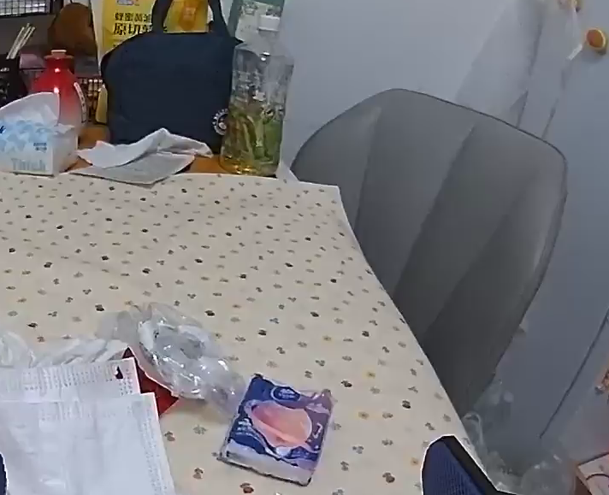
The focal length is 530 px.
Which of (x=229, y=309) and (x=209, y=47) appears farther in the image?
(x=209, y=47)

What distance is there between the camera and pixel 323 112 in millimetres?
1199

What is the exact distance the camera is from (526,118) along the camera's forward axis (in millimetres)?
1259

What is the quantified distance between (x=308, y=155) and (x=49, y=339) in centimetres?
64.1

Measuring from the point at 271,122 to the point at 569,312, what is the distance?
0.866 metres

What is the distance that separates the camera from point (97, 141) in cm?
75.5

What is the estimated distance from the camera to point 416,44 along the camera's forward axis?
1.184 m

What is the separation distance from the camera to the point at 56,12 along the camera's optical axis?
2.867 ft

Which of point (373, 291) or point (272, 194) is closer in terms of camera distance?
point (373, 291)

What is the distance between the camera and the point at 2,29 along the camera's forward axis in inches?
31.59

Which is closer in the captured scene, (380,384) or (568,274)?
(380,384)

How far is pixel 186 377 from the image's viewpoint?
29.9 cm

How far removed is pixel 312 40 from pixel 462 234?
23.26 inches

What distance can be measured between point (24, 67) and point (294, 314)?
0.773 metres

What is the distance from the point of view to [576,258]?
3.751 feet

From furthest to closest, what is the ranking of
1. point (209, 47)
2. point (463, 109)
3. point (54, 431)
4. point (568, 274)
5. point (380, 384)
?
1. point (568, 274)
2. point (463, 109)
3. point (209, 47)
4. point (380, 384)
5. point (54, 431)

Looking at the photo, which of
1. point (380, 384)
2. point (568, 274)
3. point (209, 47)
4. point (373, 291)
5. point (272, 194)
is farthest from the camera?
point (568, 274)

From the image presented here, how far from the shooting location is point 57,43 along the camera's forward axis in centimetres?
89.5

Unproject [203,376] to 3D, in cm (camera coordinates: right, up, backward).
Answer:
(-6.0, -7.9, -31.0)

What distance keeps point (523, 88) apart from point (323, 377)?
3.816ft

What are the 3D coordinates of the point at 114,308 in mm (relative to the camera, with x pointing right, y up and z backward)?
(-151, -47, -397)

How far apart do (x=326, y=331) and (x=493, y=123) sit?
0.557m

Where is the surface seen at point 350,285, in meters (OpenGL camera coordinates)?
(0.045, -0.037, -0.516)
